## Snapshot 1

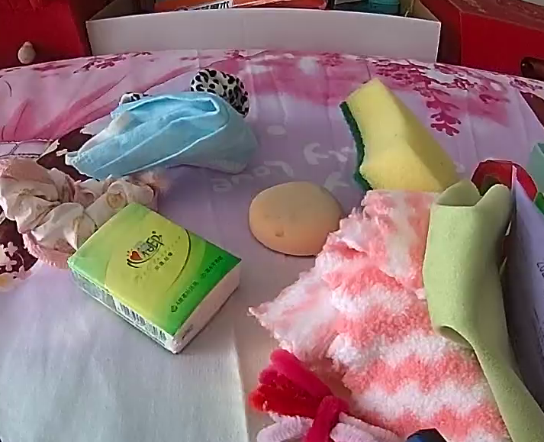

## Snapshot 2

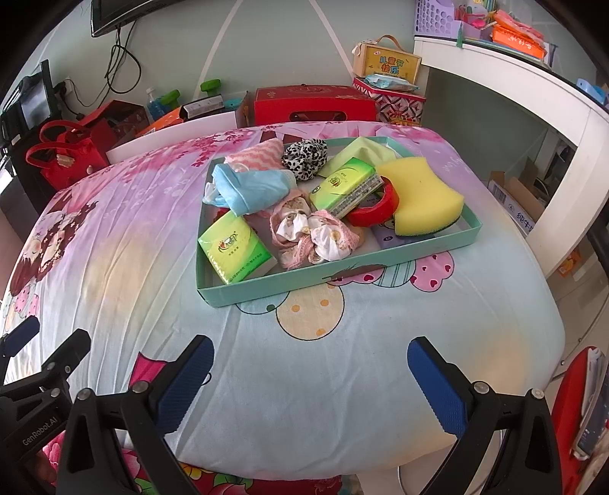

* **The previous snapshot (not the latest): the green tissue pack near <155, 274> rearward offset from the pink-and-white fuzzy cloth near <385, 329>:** 3.6 centimeters
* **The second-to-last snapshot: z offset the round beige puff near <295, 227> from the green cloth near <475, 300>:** 10.8 centimeters
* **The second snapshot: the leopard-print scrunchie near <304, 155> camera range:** 26.7 centimeters
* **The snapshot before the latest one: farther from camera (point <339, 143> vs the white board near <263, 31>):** the white board near <263, 31>
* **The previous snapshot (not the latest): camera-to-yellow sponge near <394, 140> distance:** 20.5 centimeters
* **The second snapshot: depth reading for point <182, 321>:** 18.3 centimeters
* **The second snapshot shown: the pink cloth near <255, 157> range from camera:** 25.3 centimeters
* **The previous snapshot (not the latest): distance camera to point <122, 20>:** 49.3 centimeters
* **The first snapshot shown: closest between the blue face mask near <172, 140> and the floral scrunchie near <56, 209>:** the floral scrunchie
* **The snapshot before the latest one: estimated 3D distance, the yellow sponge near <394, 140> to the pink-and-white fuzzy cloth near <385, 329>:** 9.0 centimeters
